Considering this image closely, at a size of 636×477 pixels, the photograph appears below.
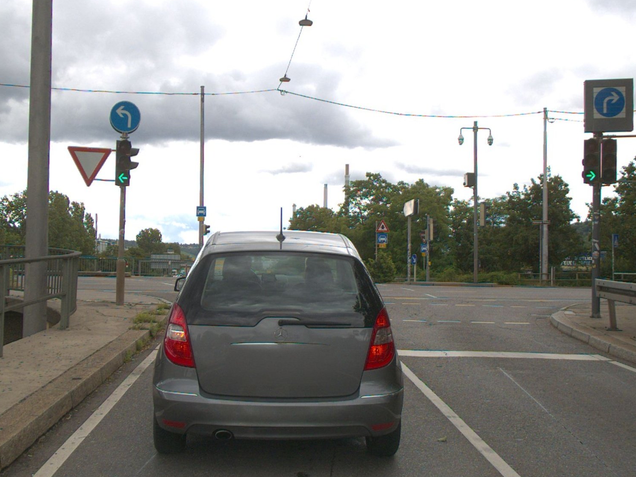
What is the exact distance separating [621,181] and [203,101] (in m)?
27.7

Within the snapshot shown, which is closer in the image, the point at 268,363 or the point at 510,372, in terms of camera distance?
the point at 268,363

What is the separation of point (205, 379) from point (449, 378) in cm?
419

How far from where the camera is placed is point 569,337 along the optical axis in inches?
468

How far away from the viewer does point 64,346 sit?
827 centimetres

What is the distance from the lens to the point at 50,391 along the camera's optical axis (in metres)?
5.87

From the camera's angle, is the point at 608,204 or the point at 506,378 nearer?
the point at 506,378

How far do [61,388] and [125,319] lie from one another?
534cm

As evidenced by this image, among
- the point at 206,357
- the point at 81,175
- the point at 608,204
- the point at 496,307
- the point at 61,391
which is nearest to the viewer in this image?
the point at 206,357

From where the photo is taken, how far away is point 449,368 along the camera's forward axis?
8.48 meters

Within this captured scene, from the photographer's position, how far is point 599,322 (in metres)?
13.1

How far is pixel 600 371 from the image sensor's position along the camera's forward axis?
28.8ft

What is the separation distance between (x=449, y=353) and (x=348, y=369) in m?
5.56

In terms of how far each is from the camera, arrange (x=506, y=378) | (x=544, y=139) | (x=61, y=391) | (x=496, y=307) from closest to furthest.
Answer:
1. (x=61, y=391)
2. (x=506, y=378)
3. (x=496, y=307)
4. (x=544, y=139)

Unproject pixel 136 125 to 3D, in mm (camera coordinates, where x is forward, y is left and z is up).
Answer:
(13570, 3607, 2140)

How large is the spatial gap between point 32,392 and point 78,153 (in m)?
8.32

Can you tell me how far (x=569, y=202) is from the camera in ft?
161

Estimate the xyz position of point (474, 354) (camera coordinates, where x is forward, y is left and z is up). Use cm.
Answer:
(963, -215, -153)

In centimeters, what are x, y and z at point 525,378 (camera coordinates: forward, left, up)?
(795, -235, -152)

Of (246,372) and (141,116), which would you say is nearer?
(246,372)

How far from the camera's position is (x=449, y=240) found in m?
52.6

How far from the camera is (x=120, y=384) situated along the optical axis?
23.2 ft

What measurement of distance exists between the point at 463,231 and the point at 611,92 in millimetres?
39681
